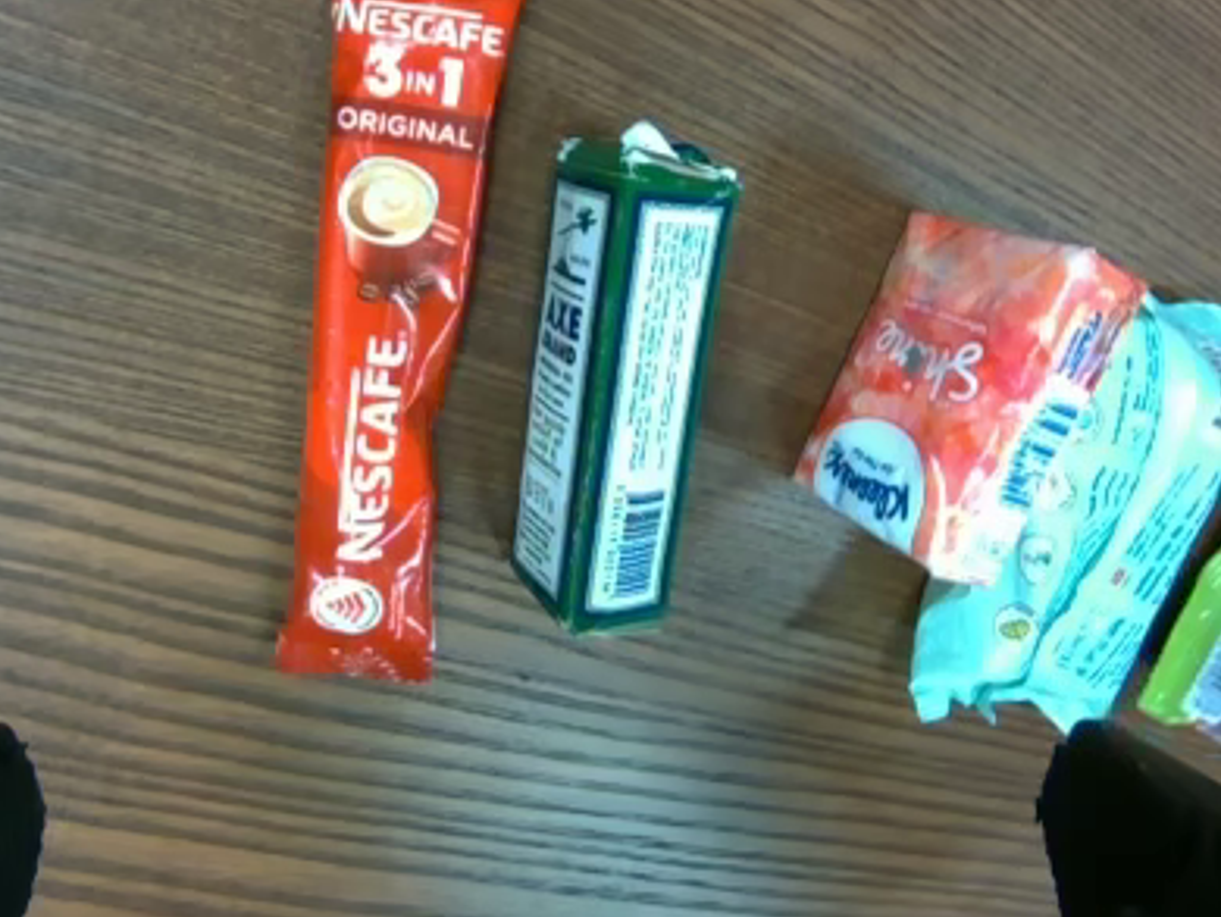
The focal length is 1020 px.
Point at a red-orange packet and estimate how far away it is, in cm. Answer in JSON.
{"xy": [968, 402], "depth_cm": 21.3}
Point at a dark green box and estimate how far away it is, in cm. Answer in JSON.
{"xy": [615, 386], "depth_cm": 19.2}
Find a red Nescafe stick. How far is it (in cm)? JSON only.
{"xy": [392, 292], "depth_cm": 19.3}
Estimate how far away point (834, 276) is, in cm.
24.3
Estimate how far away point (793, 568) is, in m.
0.270
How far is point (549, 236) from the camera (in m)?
0.214
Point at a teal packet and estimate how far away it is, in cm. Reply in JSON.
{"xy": [1094, 539], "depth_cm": 25.7}
